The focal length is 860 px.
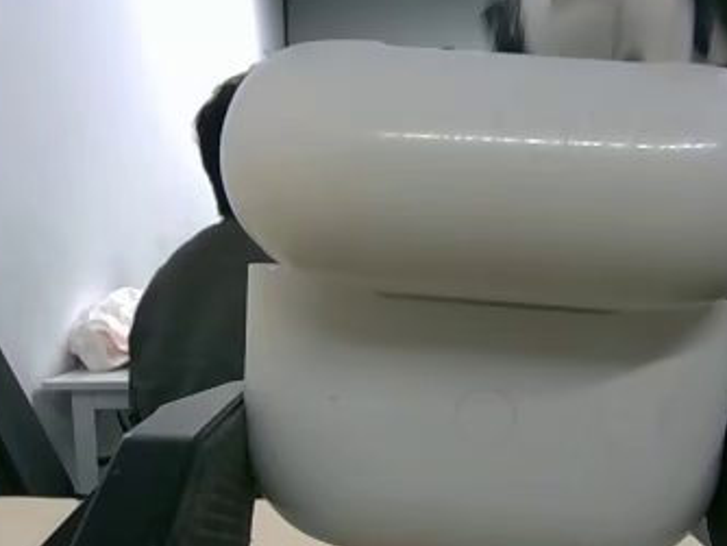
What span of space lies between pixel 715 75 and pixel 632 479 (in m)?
0.039

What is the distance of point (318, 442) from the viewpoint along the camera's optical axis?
87mm

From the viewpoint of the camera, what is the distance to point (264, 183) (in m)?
0.077

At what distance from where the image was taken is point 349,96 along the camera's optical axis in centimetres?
7.6

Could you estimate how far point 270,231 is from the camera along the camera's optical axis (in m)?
0.079

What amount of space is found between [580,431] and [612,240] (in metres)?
0.021

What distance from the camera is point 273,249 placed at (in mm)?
82

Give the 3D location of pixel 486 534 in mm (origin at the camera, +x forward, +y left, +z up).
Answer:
(85, -12, -27)

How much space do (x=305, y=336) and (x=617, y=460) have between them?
0.033 meters

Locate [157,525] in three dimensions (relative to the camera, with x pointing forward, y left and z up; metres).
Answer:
(0.067, 0.016, -0.020)

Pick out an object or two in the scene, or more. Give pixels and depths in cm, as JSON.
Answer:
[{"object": "white case", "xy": [510, 303], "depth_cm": 8.1}]

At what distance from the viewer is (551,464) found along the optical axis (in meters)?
0.082

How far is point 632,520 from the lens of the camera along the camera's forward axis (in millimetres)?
81

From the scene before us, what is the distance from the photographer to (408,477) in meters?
0.085
